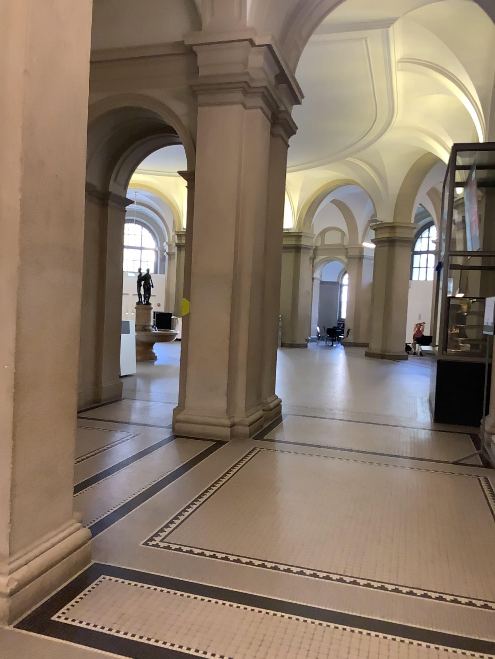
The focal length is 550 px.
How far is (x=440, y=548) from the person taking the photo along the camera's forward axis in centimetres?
372

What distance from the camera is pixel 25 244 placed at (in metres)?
2.72

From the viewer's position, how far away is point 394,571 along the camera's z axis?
3.34 meters

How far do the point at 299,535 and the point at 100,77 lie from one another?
3225 millimetres

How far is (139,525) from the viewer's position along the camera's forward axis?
150 inches

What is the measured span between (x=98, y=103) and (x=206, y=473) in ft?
10.5

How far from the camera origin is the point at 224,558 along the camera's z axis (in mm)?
3379

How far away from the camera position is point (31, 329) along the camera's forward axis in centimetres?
275

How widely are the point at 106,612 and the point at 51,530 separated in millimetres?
541

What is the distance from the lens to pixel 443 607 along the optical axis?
296 cm

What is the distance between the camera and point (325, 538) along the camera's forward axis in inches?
148

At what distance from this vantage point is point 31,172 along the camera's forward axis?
2775mm

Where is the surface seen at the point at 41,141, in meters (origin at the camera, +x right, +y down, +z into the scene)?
(-1.05, -0.93, 2.81)

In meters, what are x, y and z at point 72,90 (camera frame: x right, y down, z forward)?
(-0.93, -1.24, 2.92)

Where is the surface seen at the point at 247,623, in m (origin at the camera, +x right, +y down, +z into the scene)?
(0.01, 1.49, 2.72)

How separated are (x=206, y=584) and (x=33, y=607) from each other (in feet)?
2.95
